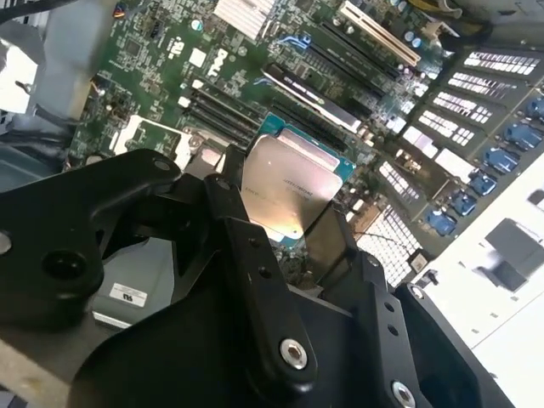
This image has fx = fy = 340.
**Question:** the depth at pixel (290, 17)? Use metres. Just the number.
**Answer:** 0.295

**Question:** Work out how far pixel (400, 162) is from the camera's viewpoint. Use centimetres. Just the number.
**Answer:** 32.0

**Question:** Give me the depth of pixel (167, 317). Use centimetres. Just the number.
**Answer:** 6.8

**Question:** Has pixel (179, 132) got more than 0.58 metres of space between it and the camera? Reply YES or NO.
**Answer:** NO

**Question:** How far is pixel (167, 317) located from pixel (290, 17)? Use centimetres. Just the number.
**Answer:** 29.7

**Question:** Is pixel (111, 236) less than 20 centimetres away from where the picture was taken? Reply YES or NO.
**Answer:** YES

